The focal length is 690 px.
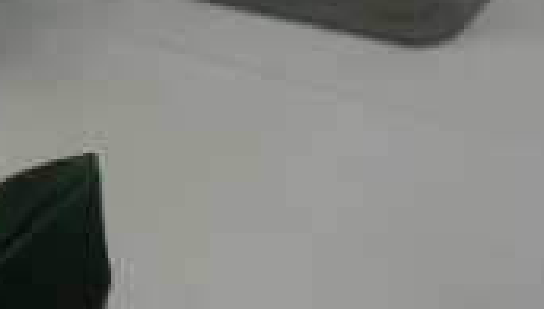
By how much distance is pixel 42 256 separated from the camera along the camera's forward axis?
7.6 cm

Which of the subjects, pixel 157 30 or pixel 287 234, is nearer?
pixel 287 234

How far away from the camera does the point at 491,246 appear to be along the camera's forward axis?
20.2 centimetres

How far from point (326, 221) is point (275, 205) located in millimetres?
19

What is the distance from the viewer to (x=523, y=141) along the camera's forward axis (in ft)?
0.77

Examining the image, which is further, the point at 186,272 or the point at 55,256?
the point at 186,272

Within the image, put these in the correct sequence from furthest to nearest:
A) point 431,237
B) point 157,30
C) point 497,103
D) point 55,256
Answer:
point 157,30, point 497,103, point 431,237, point 55,256

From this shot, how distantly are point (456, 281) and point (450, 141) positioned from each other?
2.49 inches

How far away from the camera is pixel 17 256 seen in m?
0.07

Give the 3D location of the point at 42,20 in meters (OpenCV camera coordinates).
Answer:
(-0.116, -0.069, 0.364)

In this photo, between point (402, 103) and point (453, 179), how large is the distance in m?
0.05

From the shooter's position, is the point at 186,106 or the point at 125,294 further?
the point at 186,106

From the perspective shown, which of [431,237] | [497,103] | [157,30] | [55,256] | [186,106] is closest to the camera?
[55,256]

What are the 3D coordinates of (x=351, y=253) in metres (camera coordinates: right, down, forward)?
(0.025, 0.030, 0.209)

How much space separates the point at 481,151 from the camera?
23.4 centimetres

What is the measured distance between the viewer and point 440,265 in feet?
0.65

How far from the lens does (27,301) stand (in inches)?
2.88

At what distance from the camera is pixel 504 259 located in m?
0.20

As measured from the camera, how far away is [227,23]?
0.33 m

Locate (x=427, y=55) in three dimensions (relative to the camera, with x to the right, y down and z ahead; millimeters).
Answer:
(65, -41, 284)

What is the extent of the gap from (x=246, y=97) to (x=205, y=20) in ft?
0.24

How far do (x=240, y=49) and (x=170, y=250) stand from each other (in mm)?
120

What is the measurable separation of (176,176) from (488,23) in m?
0.15
